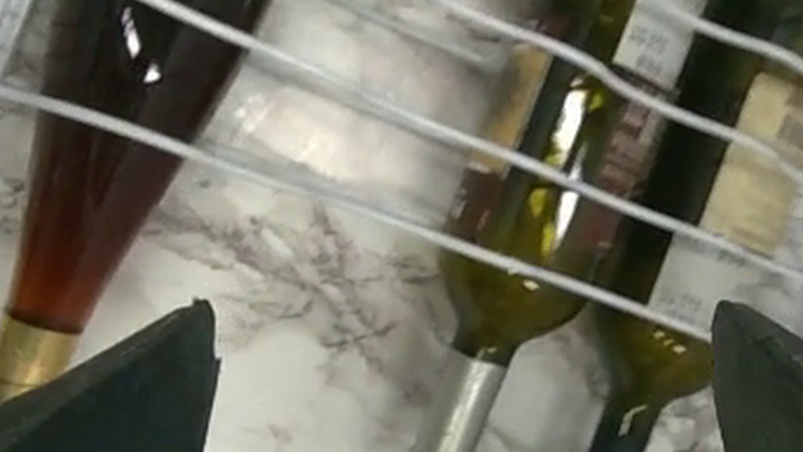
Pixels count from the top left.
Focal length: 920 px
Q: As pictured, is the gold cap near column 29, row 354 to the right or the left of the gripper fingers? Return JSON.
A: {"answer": "left"}
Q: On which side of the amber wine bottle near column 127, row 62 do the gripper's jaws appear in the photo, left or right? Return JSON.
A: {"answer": "right"}
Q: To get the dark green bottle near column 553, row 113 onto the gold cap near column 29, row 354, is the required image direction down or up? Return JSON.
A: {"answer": "down"}
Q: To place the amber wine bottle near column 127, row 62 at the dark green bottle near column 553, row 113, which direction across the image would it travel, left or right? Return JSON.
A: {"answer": "right"}
